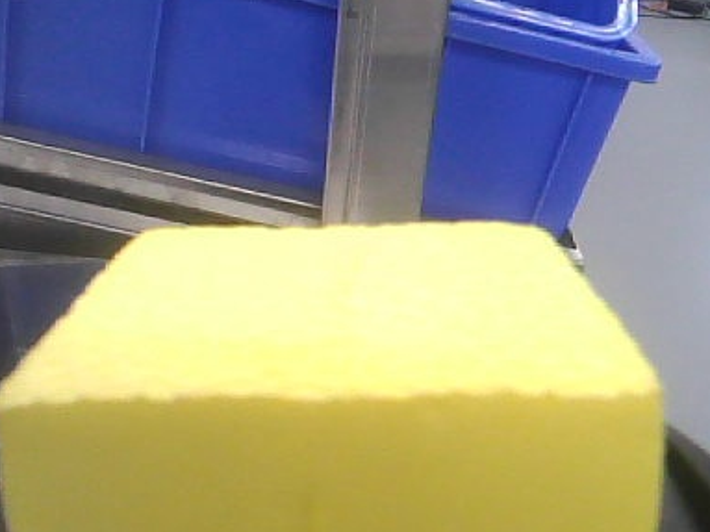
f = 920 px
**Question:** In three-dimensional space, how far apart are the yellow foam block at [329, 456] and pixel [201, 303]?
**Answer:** 0.022m

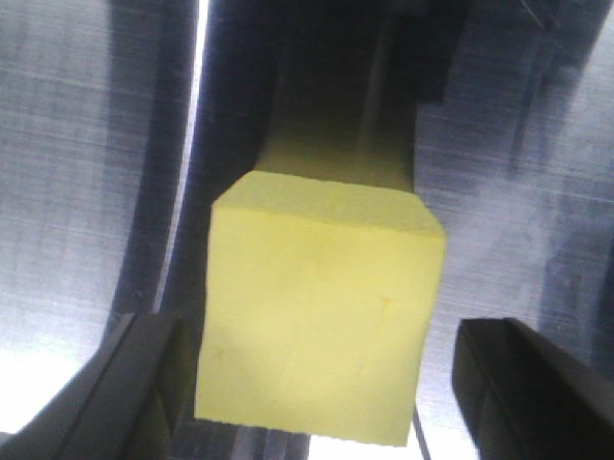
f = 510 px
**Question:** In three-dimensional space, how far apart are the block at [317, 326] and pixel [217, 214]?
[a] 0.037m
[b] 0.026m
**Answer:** a

